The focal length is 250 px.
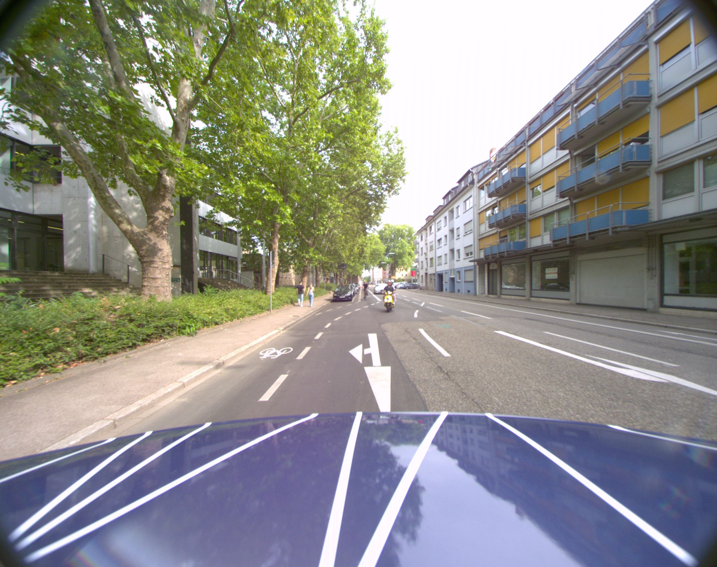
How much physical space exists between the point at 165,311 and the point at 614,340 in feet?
39.7

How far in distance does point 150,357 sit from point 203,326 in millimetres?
2196

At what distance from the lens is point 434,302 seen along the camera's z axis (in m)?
20.1

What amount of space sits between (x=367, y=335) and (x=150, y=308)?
5796 millimetres

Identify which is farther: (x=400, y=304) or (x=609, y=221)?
(x=400, y=304)

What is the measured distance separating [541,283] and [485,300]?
167 inches

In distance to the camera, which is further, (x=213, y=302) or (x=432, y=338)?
(x=213, y=302)

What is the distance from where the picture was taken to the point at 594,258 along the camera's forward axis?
13.6 metres

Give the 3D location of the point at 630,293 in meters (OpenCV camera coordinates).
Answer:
(12.74, 0.31, 11.85)

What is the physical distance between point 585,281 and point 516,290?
6637mm

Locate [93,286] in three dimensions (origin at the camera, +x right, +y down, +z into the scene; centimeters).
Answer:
(-1258, 2, 1187)

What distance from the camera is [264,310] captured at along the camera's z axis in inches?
499

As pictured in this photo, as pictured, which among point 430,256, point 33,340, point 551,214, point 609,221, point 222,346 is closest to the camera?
point 33,340

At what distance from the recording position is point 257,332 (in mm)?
8871

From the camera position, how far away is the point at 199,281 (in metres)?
20.9

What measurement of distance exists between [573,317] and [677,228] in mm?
4876

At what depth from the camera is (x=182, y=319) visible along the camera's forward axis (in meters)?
6.72

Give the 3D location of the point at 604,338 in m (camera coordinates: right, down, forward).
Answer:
(7.16, 1.52, 7.38)

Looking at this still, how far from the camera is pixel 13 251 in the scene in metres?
14.4

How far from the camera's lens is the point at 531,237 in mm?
18695

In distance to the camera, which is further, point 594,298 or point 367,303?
point 367,303

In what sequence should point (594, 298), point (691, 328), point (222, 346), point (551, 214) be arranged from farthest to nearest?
1. point (551, 214)
2. point (594, 298)
3. point (691, 328)
4. point (222, 346)

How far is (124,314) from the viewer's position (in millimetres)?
5237
